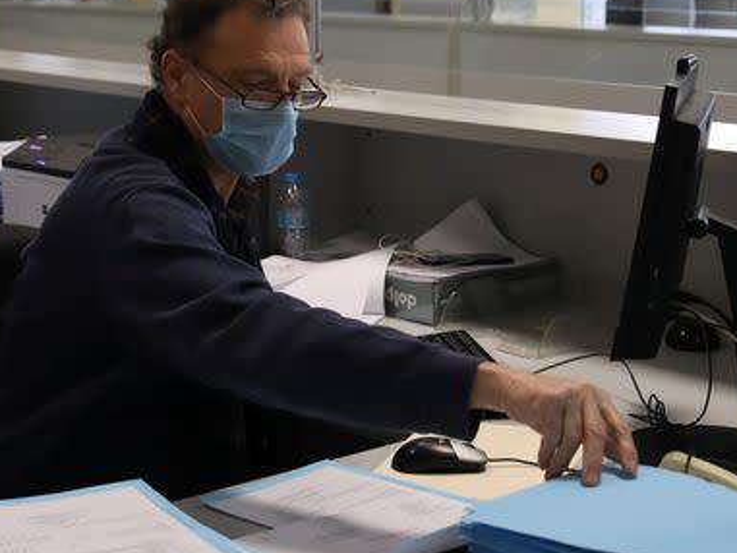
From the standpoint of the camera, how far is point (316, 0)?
9.59ft

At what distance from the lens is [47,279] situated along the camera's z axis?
1775 mm

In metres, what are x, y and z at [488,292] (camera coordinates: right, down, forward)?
(0.20, 0.03, 2.57)

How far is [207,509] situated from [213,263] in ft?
0.86

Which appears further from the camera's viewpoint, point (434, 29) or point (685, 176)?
point (434, 29)

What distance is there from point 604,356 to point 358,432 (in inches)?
17.0

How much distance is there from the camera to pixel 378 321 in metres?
2.50

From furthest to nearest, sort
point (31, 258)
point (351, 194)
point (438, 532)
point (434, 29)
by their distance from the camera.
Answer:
point (434, 29)
point (351, 194)
point (31, 258)
point (438, 532)

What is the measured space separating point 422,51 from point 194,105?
3340 millimetres

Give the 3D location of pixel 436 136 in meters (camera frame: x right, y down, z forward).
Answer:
(0.12, -0.25, 2.70)

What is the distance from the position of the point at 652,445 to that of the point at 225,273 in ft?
2.00

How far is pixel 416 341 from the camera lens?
1579 millimetres

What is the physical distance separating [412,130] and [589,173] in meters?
0.31

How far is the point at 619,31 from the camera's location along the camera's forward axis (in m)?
4.68

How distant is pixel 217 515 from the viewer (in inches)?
63.3

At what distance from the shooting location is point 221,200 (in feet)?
6.24

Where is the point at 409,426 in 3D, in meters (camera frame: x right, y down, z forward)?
(0.04, 0.15, 1.56)

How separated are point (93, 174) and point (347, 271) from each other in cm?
92

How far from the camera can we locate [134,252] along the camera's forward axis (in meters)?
1.68

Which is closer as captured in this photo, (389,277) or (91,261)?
(91,261)

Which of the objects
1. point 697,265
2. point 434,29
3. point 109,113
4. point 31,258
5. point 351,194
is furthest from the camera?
point 434,29

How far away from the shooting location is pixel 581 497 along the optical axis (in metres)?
1.43

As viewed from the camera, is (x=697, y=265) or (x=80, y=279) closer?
(x=80, y=279)
